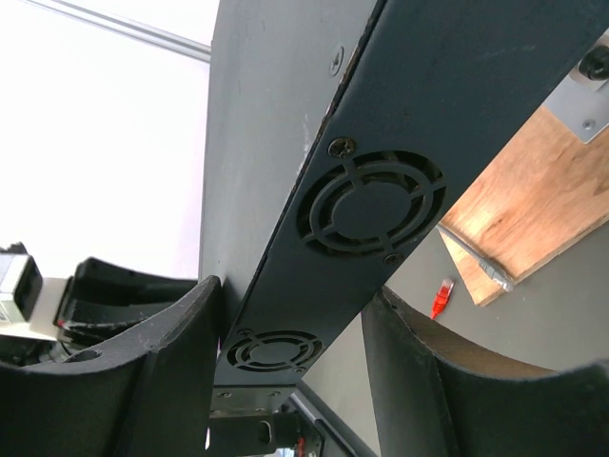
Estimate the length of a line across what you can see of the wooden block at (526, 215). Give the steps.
Actual size ≈ 13.1 cm
Opposite edges: (491, 256), (589, 144)
Size in pixels = sqrt((589 - 491)^2 + (256 - 144)^2) = 149 px
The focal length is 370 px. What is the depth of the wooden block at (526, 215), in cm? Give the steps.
Depth = focal length * actual size / size in pixels = 370 * 13.1 / 149 = 32.5 cm
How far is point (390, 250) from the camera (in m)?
0.10
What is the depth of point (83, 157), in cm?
83.2
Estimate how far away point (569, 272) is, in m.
0.32
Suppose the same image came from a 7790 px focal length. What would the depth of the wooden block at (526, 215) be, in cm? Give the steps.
Depth = focal length * actual size / size in pixels = 7790 * 13.1 / 149 = 684.9 cm
